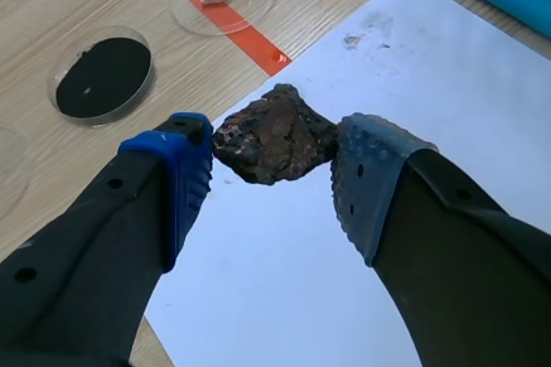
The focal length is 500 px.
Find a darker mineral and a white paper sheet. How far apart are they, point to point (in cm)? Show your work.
Darker mineral: pixel (276, 139), depth ~ 14.4 cm
White paper sheet: pixel (279, 331), depth ~ 27.1 cm
Gap across the image ~ 10.8 cm
Depth gap = 27.1 - 14.4 = 12.7 cm
Total distance = sqrt(gap across the image**2 + depth gap**2) = sqrt(10.8**2 + 12.7**2) = 16.7 cm
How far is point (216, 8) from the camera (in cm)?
40.3
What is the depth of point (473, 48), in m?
0.330
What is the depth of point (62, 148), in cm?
36.9
